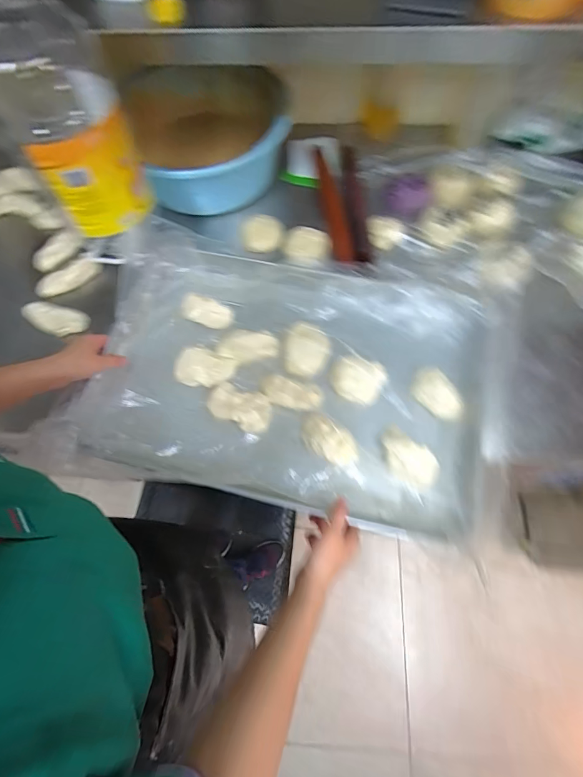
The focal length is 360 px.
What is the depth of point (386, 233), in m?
0.686
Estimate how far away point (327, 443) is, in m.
0.524
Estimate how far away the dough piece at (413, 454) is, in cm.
51.7
